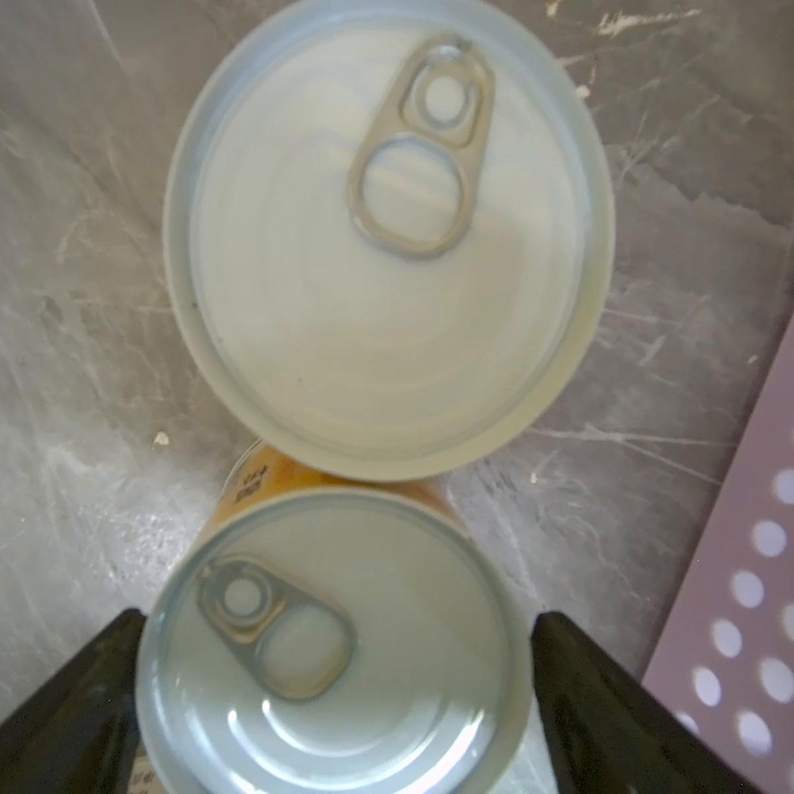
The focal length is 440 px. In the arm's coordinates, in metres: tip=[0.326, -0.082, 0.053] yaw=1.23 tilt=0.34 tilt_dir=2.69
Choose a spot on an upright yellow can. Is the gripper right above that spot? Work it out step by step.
Upright yellow can: pixel (331, 688)
Going straight down, the gripper lands at: (335, 635)
Offset right in the image ≈ -0.001 m
Offset up in the image ≈ -0.003 m
Image right, in the arm's axes = (cos(yaw), sin(yaw)) = (cos(1.23), sin(1.23)) = (0.334, 0.942)
Image up, in the arm's axes = (-sin(yaw), cos(yaw)) = (-0.942, 0.334)
Move = offset right × image right + offset up × image up = -0.001 × (0.334, 0.942) + (-0.003) × (-0.942, 0.334) = (0.002, -0.002) m
Target = tip + move = (0.326, -0.082) + (0.002, -0.002) = (0.328, -0.084) m
Distance to move = √(0.002² + (-0.002)²) = 0.003 m
Lined up (within 0.02 m)? 0.003 < 0.02, so yes
